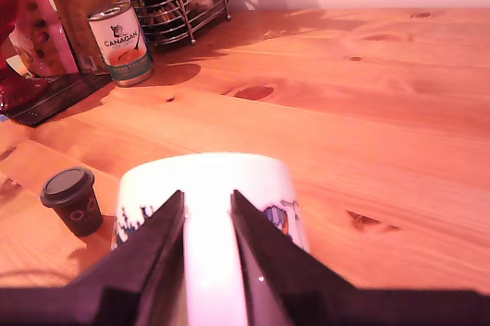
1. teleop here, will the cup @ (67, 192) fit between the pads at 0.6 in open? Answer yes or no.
No
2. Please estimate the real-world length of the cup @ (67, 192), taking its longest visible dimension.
That's around 4.6 cm.
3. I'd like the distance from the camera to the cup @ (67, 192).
It's roughly 27.3 cm from the lens.
